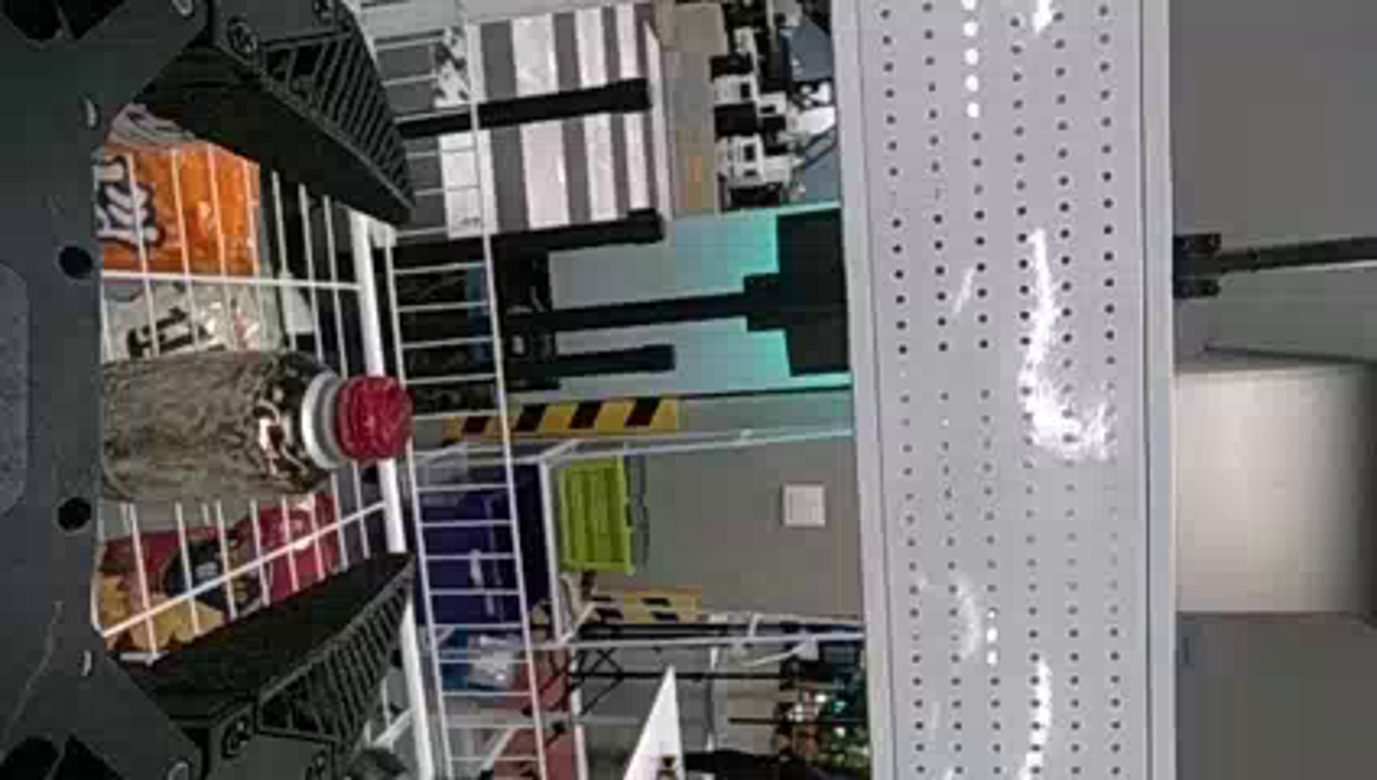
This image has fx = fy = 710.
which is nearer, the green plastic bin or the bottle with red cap The bottle with red cap
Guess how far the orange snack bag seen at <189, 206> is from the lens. Approximately 0.484 m
